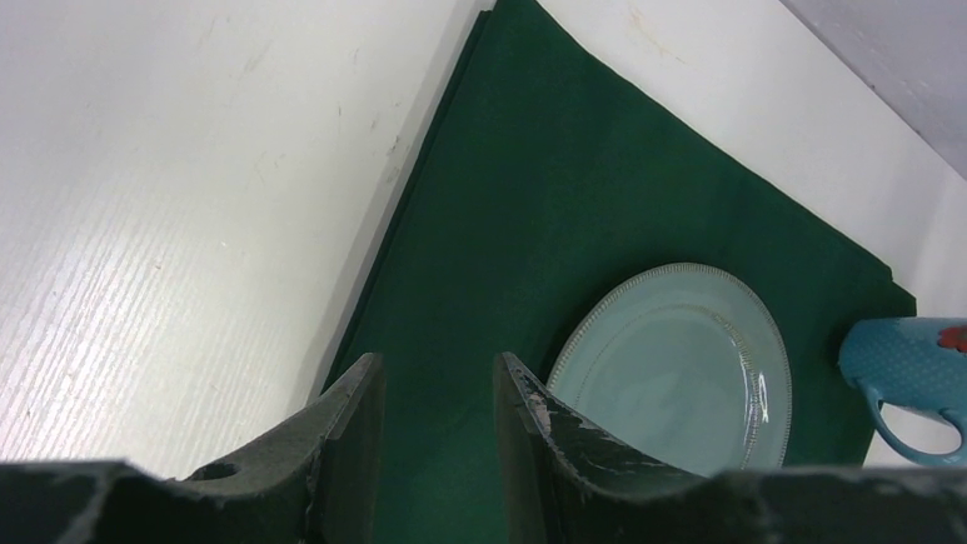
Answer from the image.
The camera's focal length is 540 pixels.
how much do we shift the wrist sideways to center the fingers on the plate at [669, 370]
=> right by 15.6 cm
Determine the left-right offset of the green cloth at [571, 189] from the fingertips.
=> right by 8.1 cm
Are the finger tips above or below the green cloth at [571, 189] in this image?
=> below
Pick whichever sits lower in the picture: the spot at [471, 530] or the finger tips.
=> the spot at [471, 530]
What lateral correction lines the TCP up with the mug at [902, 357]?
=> right by 32.6 cm
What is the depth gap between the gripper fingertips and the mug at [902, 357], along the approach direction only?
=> about 12.5 cm
